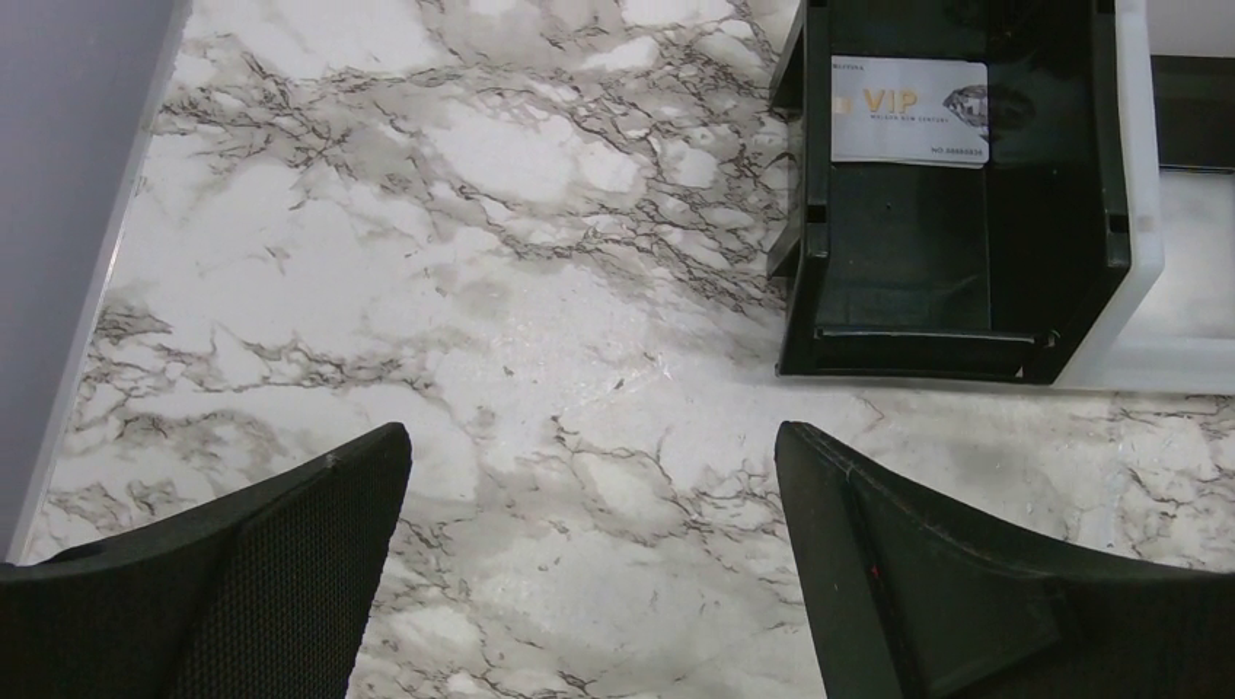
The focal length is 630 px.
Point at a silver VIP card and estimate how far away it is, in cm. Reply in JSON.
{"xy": [906, 101], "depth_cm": 31.7}
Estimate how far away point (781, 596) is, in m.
0.295
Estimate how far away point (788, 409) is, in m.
0.306
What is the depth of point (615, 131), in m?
0.328
